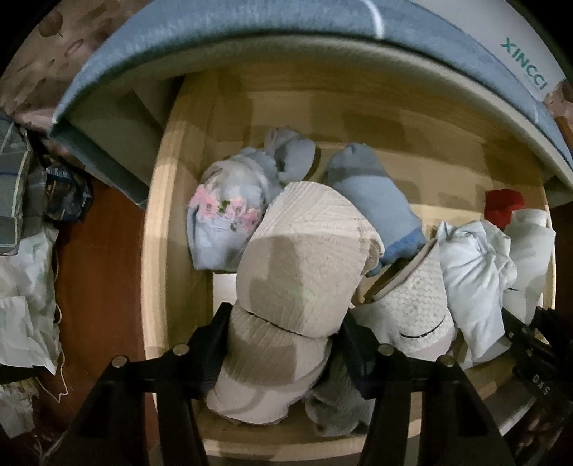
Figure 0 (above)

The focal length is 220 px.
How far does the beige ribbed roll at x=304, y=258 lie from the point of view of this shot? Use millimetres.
90 millimeters

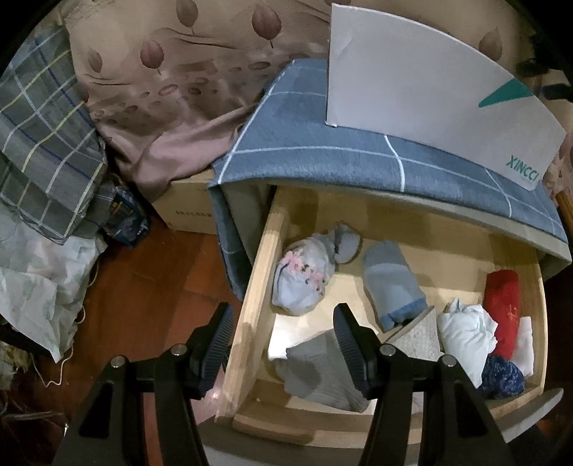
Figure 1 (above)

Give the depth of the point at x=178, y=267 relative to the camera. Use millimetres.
614 millimeters

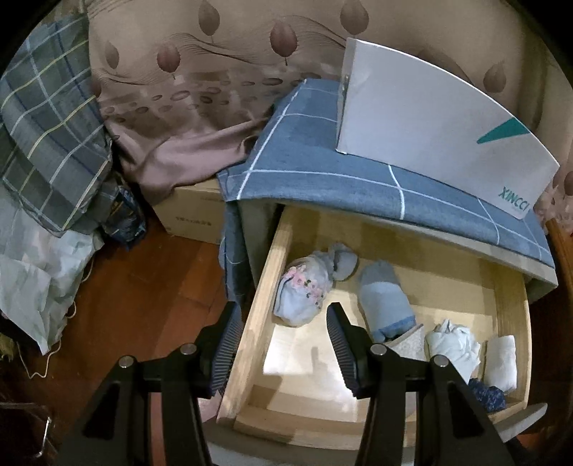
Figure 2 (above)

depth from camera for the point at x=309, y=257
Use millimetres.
230 millimeters

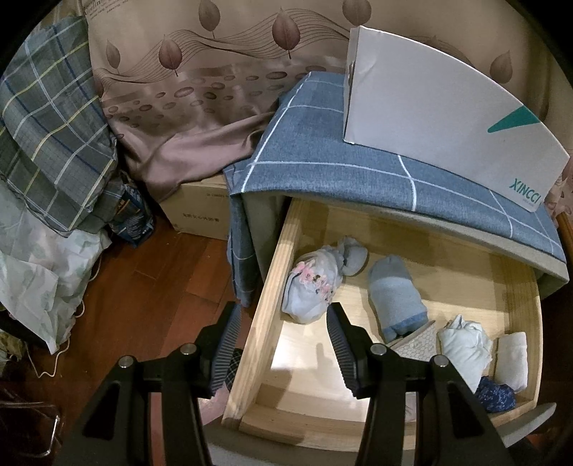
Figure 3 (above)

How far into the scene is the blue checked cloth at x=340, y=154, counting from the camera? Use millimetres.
171 millimeters

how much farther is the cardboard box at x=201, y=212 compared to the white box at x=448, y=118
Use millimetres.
431 millimeters

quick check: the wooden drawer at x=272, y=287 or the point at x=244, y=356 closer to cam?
the point at x=244, y=356

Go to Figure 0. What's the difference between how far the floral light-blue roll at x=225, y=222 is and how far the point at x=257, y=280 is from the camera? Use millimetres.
27 millimeters

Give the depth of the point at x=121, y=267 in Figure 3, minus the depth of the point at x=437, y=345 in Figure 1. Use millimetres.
460 millimeters

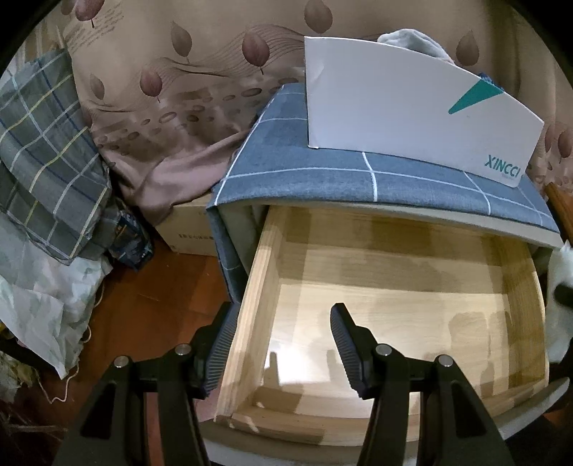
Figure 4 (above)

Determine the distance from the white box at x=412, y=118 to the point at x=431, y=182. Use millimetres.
61 millimeters

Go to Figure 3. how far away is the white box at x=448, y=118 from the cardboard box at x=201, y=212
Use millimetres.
566 millimeters

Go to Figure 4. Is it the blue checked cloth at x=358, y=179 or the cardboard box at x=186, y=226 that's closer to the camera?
the blue checked cloth

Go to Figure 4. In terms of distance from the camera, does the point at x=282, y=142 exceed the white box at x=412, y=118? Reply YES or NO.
YES

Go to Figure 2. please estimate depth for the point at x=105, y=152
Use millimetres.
456 millimeters

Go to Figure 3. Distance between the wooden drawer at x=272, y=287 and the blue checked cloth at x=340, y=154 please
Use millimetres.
126 millimeters

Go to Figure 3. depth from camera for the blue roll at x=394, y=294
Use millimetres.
208 millimeters

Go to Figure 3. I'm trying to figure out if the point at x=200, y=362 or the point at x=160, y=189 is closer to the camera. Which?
the point at x=200, y=362

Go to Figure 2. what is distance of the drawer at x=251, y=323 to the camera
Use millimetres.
173 millimeters

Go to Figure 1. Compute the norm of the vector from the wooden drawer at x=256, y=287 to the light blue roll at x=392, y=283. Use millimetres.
133 millimeters

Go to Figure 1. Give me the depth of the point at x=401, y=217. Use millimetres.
284 millimeters

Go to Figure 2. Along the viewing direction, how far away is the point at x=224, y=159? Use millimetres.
486 millimeters

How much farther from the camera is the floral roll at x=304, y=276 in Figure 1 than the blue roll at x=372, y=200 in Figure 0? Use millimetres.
62 millimeters

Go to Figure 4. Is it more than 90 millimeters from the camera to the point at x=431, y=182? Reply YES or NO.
YES

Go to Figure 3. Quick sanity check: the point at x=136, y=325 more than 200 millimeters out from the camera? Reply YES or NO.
YES

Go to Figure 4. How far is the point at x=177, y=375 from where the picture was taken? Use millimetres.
61 millimeters

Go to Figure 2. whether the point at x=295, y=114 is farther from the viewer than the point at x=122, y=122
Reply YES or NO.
NO

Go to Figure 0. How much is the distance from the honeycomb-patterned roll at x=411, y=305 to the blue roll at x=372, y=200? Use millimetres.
73 millimeters

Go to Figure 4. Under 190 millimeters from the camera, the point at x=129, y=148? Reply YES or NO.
NO

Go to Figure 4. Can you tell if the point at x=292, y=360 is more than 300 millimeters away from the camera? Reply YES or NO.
NO

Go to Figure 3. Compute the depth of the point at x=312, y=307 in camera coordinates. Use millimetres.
209 millimeters

